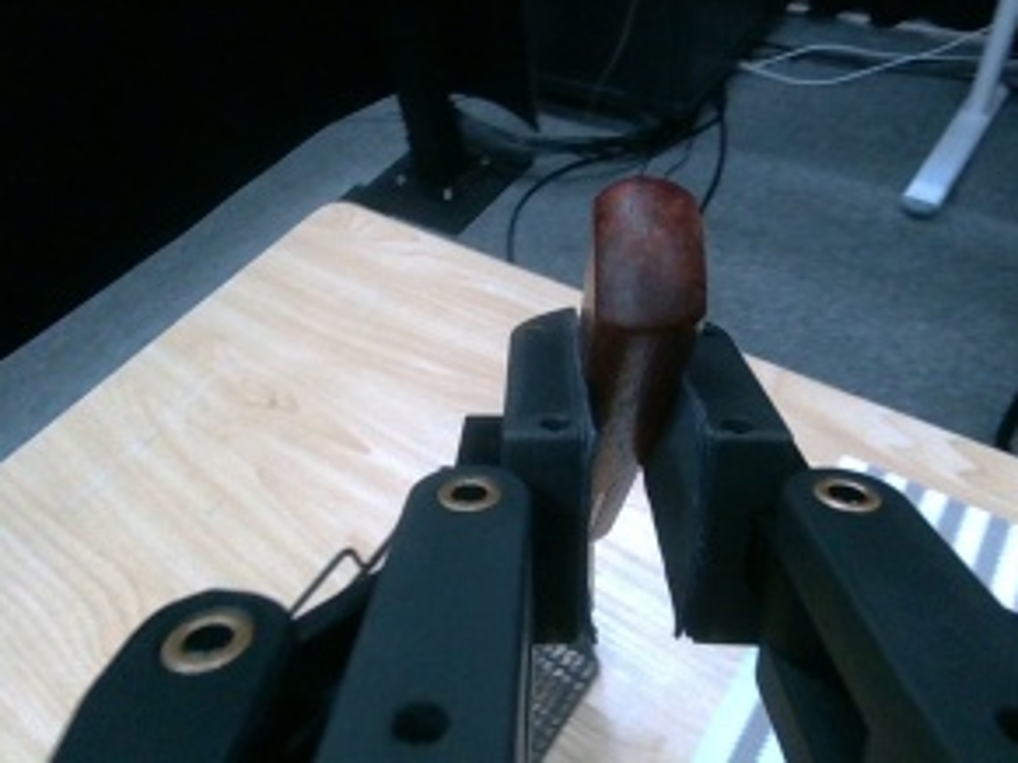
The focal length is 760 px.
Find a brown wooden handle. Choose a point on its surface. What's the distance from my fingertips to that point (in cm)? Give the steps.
Where the fingertips would meet: at (597, 386), depth ≈ 11.2 cm
Brown wooden handle: at (645, 278), depth ≈ 7.8 cm
Ahead = object depth − fingertip depth = 7.8 − 11.2 = -3.4 cm
Right of the fingertips ≈ 0.2 cm
Down from the fingertips ≈ -1.3 cm
Distance = √(ahead² + right² + down²) = √((-3.4)² + 0.2² + (-1.3)²) = 3.6 cm
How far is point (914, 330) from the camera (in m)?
1.312
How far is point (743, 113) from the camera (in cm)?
182.3
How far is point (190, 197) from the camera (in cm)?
152.6
